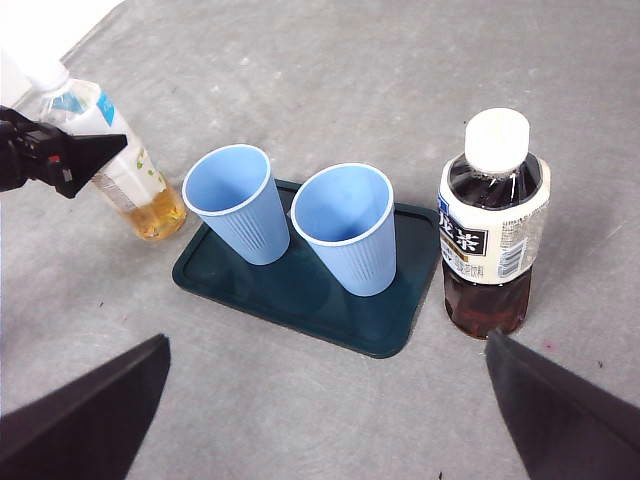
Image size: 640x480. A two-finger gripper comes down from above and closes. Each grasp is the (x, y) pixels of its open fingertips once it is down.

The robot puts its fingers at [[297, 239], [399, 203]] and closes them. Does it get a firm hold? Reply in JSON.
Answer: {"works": true}

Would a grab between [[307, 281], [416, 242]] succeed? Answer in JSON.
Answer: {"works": false, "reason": "slips"}

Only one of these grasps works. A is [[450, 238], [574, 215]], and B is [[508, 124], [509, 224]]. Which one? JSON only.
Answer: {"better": "B", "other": "misses"}

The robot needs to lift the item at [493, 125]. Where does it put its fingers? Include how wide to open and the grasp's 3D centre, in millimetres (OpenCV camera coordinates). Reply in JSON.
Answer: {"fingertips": [[413, 173], [581, 187]], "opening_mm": 87, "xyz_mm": [90, -33, 250]}

